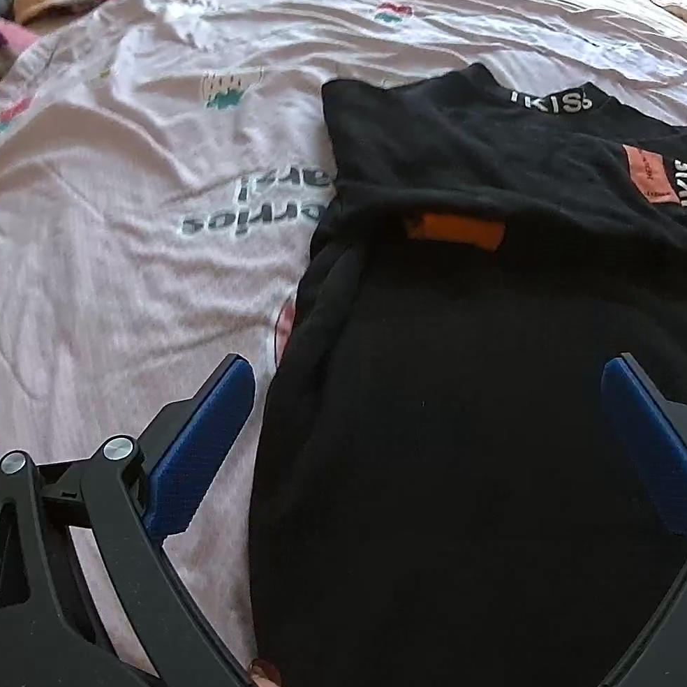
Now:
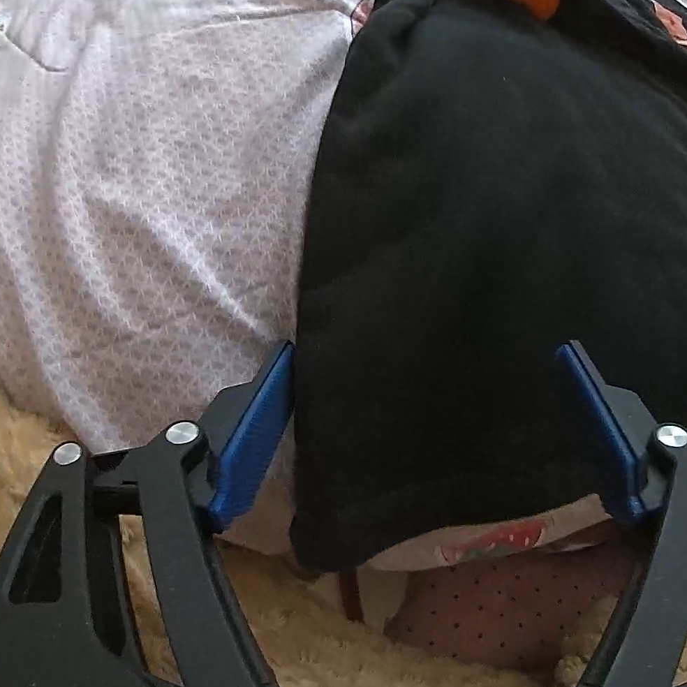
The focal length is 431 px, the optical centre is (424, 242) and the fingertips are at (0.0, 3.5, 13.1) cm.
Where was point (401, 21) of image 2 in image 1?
[312, 356]
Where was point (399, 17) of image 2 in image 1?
[311, 350]
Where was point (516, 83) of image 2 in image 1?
[436, 403]
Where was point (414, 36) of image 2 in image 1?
[329, 368]
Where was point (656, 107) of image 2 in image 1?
[617, 337]
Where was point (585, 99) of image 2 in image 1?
[521, 382]
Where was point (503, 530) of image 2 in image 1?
out of view
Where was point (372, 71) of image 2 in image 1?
[283, 443]
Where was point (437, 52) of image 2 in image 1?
[349, 390]
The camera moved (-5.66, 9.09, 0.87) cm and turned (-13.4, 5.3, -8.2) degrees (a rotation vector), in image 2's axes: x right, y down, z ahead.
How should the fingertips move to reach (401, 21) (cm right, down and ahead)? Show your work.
Match in image 1: (312, 356)
Lens distortion: too large to triangulate
Depth ≈ 16.3 cm
Right of the camera ≈ -1.0 cm
Down from the camera ≈ -9.2 cm
From the fingertips = (right, down, depth) − fingertips = (-1.0, -9.2, 16.3) − (0.0, 3.5, 13.1) = (-1.0, -12.7, 3.2) cm
Would the fingertips close on that exact spot? no
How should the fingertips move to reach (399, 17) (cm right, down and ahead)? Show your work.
Match in image 1: (311, 350)
Lens distortion: too large to triangulate
Depth ≈ 16.3 cm
Right of the camera ≈ -1.1 cm
Down from the camera ≈ -9.5 cm
From the fingertips = (right, down, depth) − fingertips = (-1.1, -9.5, 16.3) − (0.0, 3.5, 13.1) = (-1.1, -13.0, 3.2) cm
Would the fingertips close on that exact spot? no
